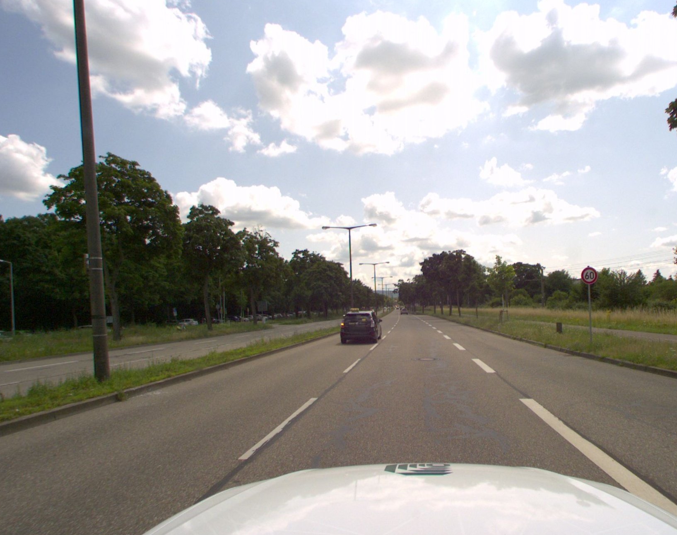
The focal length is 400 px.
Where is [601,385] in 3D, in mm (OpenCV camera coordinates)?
(5359, 2341, 7171)

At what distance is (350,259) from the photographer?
4183 centimetres

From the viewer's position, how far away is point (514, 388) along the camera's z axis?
281 inches

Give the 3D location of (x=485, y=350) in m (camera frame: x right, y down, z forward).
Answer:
(5.65, 3.12, 14.47)

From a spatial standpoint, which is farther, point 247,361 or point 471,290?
point 471,290

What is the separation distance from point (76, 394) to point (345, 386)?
4.57 m

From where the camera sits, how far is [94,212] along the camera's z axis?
28.9ft

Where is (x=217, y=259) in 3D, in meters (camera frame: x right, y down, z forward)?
(-10.42, -0.51, 39.13)

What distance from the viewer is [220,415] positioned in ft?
20.8

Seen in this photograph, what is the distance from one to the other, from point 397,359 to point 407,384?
14.7ft

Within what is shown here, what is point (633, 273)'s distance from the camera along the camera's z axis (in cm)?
3819

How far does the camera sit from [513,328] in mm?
22074

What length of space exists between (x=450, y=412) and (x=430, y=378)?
10.2 feet

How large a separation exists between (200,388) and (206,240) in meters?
29.7

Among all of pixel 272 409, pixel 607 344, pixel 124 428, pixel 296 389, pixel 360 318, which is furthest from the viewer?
pixel 360 318

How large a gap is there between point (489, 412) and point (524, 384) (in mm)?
2536

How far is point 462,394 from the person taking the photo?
683 centimetres

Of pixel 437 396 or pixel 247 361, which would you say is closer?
pixel 437 396

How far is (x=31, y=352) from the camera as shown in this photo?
2152 centimetres

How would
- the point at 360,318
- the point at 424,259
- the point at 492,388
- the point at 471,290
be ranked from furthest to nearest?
the point at 424,259 > the point at 471,290 > the point at 360,318 > the point at 492,388

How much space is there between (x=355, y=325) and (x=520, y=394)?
11702mm

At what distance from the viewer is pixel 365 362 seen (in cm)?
1215

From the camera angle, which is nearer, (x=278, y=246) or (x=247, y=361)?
(x=247, y=361)
